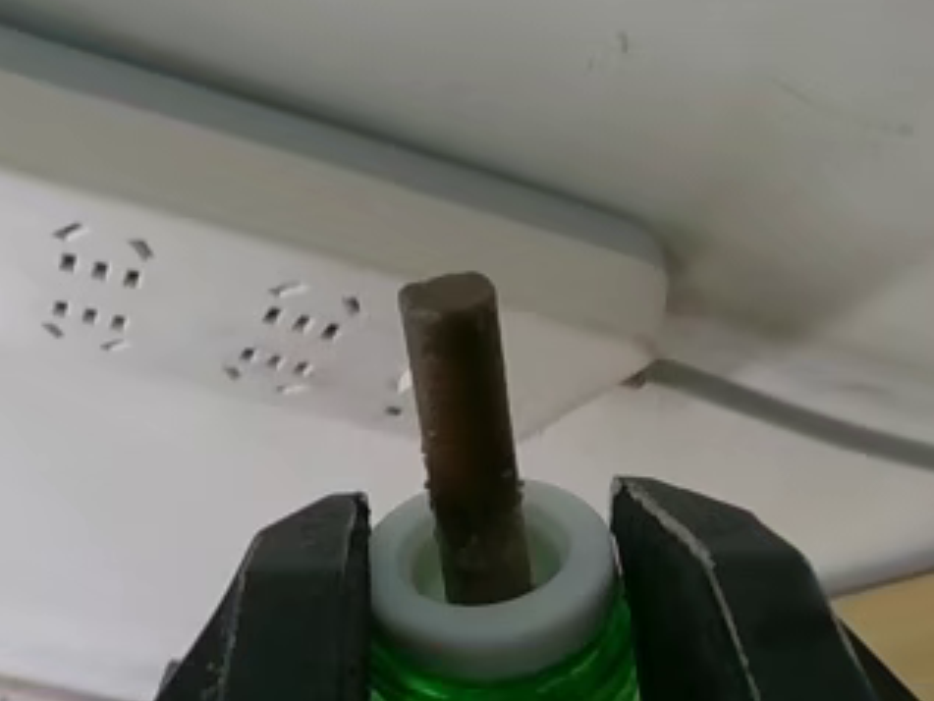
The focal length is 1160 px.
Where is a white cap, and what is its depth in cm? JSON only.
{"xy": [528, 634], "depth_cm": 8.6}
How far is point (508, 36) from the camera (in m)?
0.198
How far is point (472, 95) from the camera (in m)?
0.214
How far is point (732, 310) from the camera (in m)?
0.267
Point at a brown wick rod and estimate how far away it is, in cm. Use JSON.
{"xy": [449, 316], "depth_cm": 8.5}
